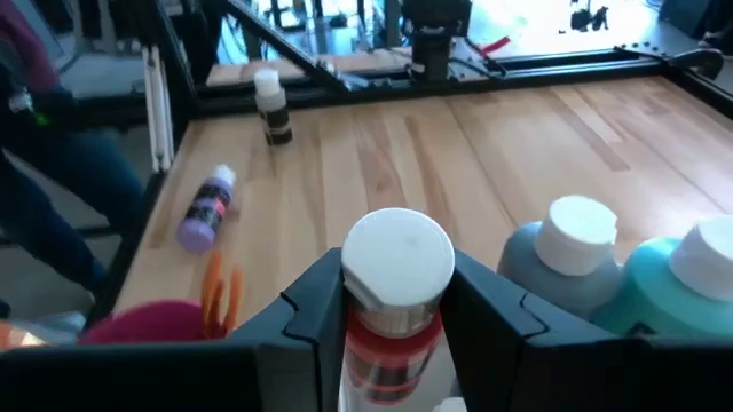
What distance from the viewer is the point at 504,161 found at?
44.1 centimetres

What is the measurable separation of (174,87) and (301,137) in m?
0.185

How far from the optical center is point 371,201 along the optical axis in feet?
1.317

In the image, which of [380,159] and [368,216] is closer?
[368,216]

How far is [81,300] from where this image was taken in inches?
49.16

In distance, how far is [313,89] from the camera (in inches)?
21.78

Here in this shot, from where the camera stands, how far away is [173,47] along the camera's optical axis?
0.469m

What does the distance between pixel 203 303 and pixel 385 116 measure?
1.390ft

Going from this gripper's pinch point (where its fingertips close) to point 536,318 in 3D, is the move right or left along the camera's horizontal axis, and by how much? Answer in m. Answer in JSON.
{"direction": "right", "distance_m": 0.020}

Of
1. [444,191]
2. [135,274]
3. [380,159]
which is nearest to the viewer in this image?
[135,274]

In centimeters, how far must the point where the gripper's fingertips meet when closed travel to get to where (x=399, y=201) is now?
29.2

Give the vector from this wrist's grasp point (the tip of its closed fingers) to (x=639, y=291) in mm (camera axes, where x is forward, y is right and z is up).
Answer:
(52, 109, -20)

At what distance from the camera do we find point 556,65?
59.7 centimetres

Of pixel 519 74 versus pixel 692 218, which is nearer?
pixel 692 218

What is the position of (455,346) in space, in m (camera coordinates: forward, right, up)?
(0.091, 0.022, -0.035)

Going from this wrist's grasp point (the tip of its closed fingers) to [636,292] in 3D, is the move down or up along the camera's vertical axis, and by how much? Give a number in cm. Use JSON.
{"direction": "down", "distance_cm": 2.1}

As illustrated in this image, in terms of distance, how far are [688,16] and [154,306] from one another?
376.1 centimetres

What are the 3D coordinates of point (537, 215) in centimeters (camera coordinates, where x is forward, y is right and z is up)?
(37.8, 17.5, -1.3)

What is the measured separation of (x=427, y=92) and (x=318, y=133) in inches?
6.97

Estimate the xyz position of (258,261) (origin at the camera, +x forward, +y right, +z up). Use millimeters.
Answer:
(350, -100, -55)

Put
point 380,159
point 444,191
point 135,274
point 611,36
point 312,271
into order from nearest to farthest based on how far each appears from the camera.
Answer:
1. point 312,271
2. point 135,274
3. point 444,191
4. point 380,159
5. point 611,36

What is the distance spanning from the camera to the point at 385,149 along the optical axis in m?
0.470

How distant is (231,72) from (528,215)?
20.91 inches

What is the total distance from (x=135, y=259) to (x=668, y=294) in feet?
1.318

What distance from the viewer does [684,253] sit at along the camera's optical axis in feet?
0.490

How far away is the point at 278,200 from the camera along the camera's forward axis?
409mm
